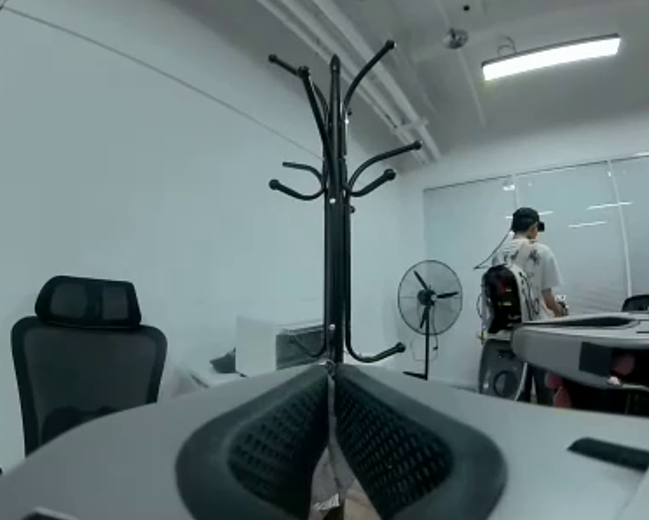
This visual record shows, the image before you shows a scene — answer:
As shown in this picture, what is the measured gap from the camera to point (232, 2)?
131.9cm

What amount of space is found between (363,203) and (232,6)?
6.417 feet

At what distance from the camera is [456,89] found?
8.864ft

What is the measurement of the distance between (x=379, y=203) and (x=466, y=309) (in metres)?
1.527

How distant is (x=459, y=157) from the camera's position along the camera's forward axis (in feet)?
9.396

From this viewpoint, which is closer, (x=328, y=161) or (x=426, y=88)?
(x=328, y=161)

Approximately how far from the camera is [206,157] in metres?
1.260

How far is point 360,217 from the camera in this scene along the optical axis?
239.9 centimetres

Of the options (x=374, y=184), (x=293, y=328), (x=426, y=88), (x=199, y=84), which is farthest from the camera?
(x=426, y=88)

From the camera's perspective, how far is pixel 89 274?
0.851 m

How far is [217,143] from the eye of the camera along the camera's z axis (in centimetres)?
130.5

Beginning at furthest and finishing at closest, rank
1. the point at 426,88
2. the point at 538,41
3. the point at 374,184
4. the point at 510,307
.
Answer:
the point at 426,88
the point at 538,41
the point at 510,307
the point at 374,184

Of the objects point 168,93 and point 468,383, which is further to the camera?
point 468,383

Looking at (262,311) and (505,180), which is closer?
(262,311)

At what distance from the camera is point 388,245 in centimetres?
282.2

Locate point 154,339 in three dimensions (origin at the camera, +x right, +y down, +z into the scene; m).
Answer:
(-0.612, 0.295, 0.854)

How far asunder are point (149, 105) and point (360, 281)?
199.1 cm

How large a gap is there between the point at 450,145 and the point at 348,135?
148.2 cm

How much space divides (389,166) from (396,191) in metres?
0.316

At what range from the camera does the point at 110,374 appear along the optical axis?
0.737 meters

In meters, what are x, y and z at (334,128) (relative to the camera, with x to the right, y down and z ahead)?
(0.020, -0.292, 0.542)

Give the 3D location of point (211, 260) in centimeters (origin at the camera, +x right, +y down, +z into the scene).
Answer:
(-57.1, 0.9, 128.9)

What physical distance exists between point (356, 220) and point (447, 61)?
2.157 metres
